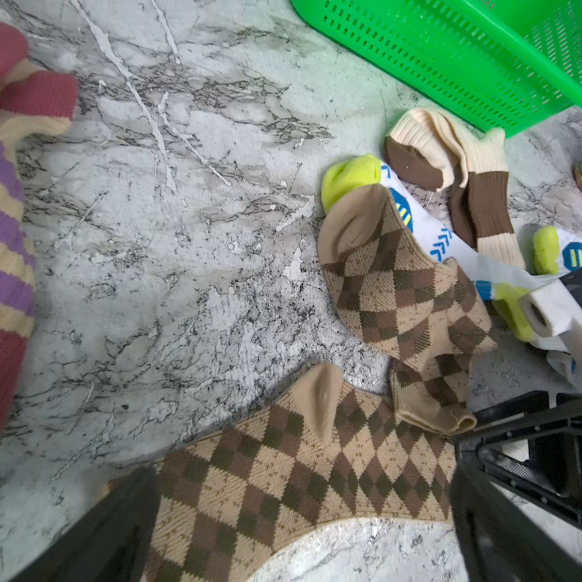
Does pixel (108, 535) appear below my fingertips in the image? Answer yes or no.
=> Yes
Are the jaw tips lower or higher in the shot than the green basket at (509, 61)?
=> Lower
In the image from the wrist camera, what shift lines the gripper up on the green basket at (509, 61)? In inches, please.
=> 7.6 inches right and 5.3 inches up
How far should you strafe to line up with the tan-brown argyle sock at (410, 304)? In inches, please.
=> 2.8 inches right
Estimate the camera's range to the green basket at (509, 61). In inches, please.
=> About 11.8 inches
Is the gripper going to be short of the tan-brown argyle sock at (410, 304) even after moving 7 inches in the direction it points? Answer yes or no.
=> No
